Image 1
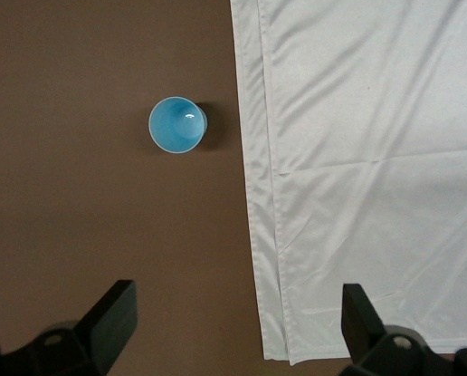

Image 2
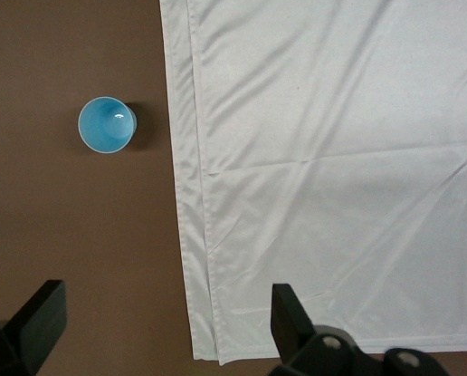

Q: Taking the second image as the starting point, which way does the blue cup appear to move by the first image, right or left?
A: right
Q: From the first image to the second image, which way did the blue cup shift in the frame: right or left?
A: left
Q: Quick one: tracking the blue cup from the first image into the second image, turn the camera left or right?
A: left
